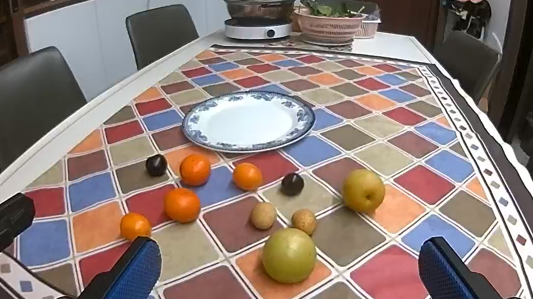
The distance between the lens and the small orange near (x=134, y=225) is 280mm.
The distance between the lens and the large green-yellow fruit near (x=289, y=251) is 250mm.
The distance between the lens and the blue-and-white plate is 516mm.
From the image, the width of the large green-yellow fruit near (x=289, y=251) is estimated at 46mm.
